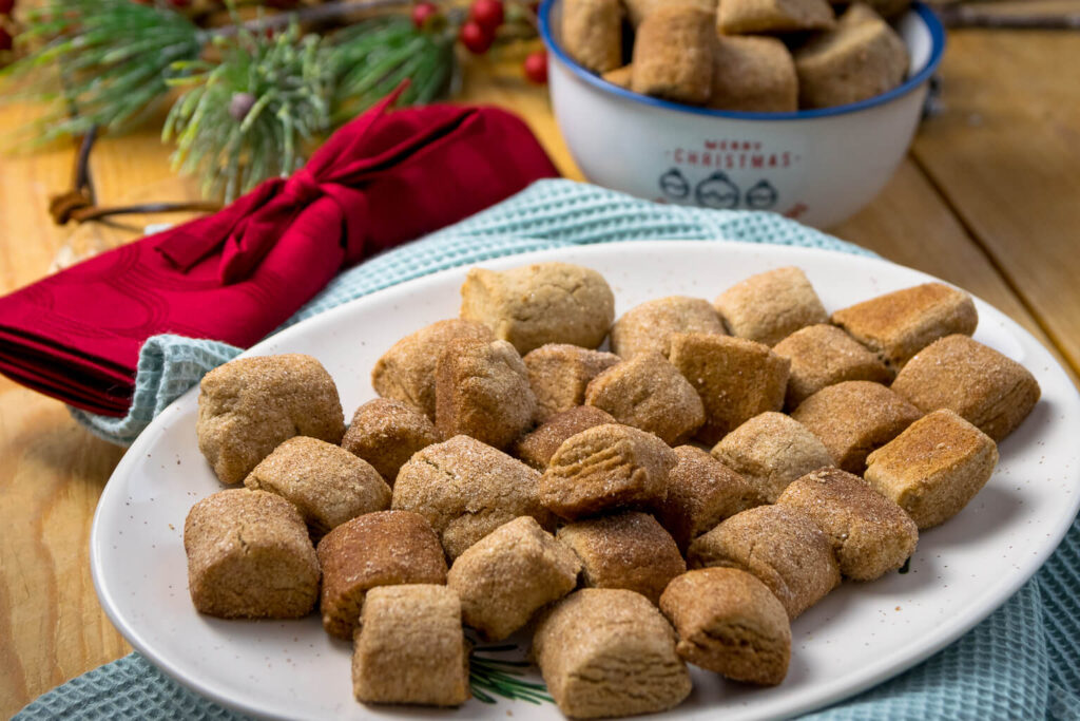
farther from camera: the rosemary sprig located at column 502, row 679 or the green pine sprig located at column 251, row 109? the green pine sprig
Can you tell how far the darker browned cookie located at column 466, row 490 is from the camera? ~0.48 meters
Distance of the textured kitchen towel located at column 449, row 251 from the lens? ~0.62 meters
